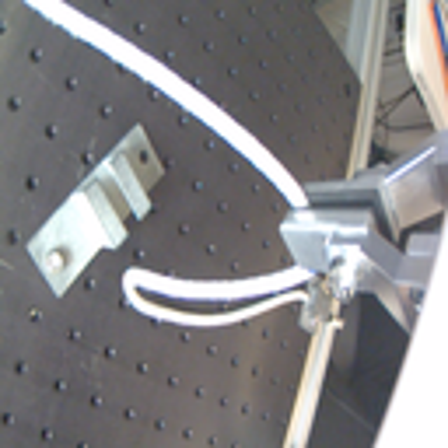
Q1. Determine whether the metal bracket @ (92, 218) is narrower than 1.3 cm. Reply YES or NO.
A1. NO.

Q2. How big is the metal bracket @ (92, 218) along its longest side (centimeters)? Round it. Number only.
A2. 9

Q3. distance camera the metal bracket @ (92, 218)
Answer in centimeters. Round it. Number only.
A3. 19

